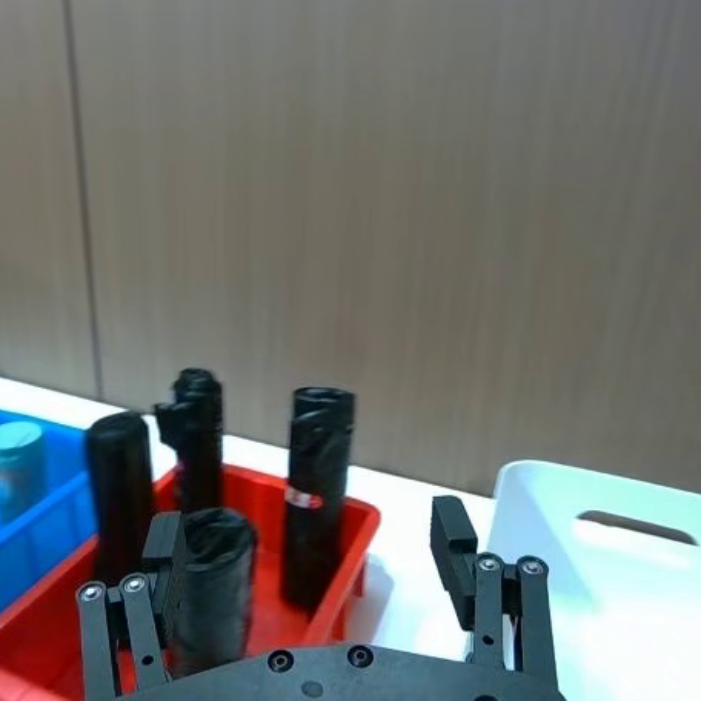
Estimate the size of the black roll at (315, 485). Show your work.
True size ≈ 16.5 cm
Opposite edges: (303, 607), (325, 388)
Apparent size = sqrt((325 - 303)^2 + (607 - 388)^2) = 220 px
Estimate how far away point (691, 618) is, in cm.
43.0
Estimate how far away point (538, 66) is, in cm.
47.6
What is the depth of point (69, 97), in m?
0.65
